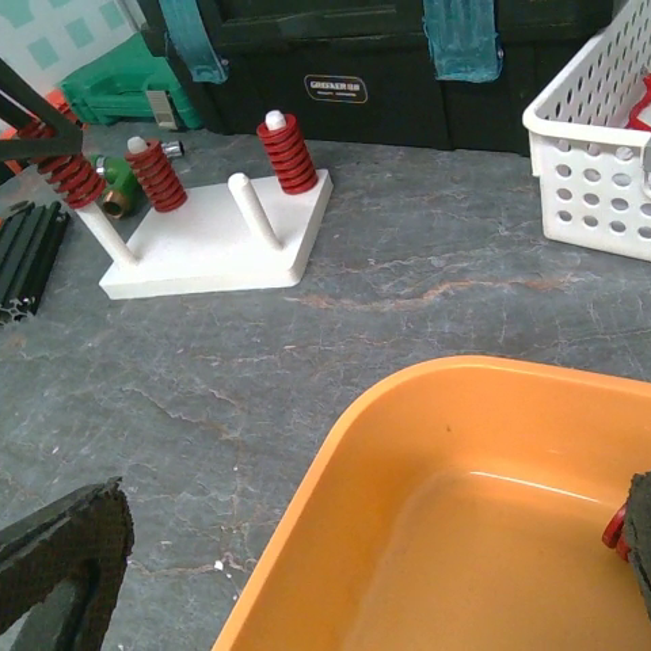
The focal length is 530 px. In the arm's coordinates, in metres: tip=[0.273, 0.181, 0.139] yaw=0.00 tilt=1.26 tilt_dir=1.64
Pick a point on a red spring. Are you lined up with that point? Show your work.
Red spring: pixel (285, 143)
Spot straight below the gripper: below the picture
Gap right in the picture ~ -0.073 m
Gap up in the picture ~ 0.304 m
Picture right, in the arm's axes = (cos(yaw), sin(yaw)) = (cos(0.00), sin(0.00)) = (1.000, 0.000)
Picture up, in the arm's axes = (-sin(yaw), cos(yaw)) = (0.000, 1.000)
Move = gap right * picture right + gap up * picture up = -0.073 * (1.000, 0.000) + 0.304 * (0.000, 1.000) = (-0.073, 0.304) m
Target = tip + move = (0.273, 0.181) + (-0.073, 0.304) = (0.200, 0.485) m
Distance to move = sqrt((-0.073)**2 + 0.304**2) = 0.313 m
Lined up (within 0.02 m)? 0.313 >= 0.02, so no
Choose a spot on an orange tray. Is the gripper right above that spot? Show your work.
Orange tray: pixel (450, 509)
Spot straight below the gripper: below the picture
Gap right in the picture ~ 0.007 m
Gap up in the picture ~ 0.056 m
Picture right, in the arm's axes = (cos(yaw), sin(yaw)) = (cos(0.00), sin(0.00)) = (1.000, 0.000)
Picture up, in the arm's axes = (-sin(yaw), cos(yaw)) = (0.000, 1.000)
Move = gap right * picture right + gap up * picture up = 0.007 * (1.000, 0.000) + 0.056 * (0.000, 1.000) = (0.007, 0.056) m
Target = tip + move = (0.273, 0.181) + (0.007, 0.056) = (0.280, 0.237) m
Distance to move = sqrt(0.007**2 + 0.056**2) = 0.056 m
Lined up (within 0.02 m)? 0.056 >= 0.02, so no
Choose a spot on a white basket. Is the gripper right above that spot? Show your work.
White basket: pixel (604, 204)
Spot straight below the gripper: below the picture
Gap right in the picture ~ 0.106 m
Gap up in the picture ~ 0.191 m
Picture right, in the arm's axes = (cos(yaw), sin(yaw)) = (cos(0.00), sin(0.00)) = (1.000, 0.000)
Picture up, in the arm's axes = (-sin(yaw), cos(yaw)) = (0.000, 1.000)
Move = gap right * picture right + gap up * picture up = 0.106 * (1.000, 0.000) + 0.191 * (0.000, 1.000) = (0.106, 0.191) m
Target = tip + move = (0.273, 0.181) + (0.106, 0.191) = (0.379, 0.372) m
Distance to move = sqrt(0.106**2 + 0.191**2) = 0.218 m
Lined up (within 0.02 m)? 0.218 >= 0.02, so no
